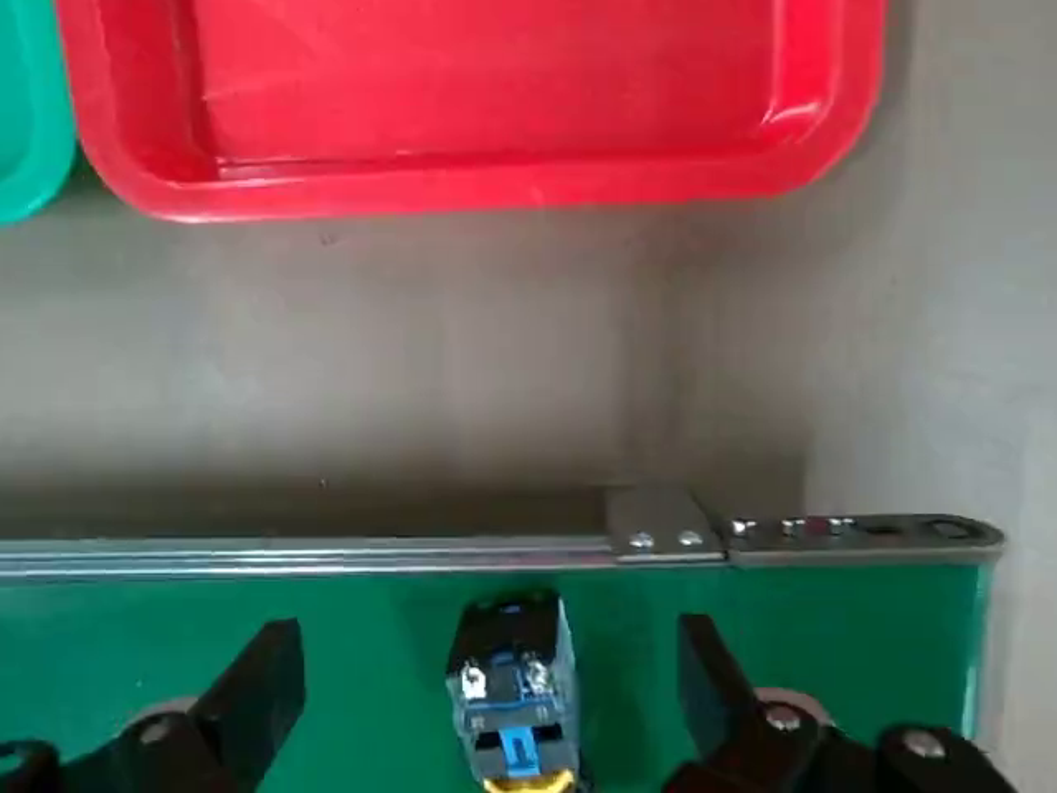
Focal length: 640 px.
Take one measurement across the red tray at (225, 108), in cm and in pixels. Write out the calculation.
Actual size ≈ 25.9 cm
Edges: (76, 109), (869, 109)
Size in pixels = 869 - 76 = 793 px
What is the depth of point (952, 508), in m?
0.251
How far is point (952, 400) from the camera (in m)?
0.244
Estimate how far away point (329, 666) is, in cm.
20.6
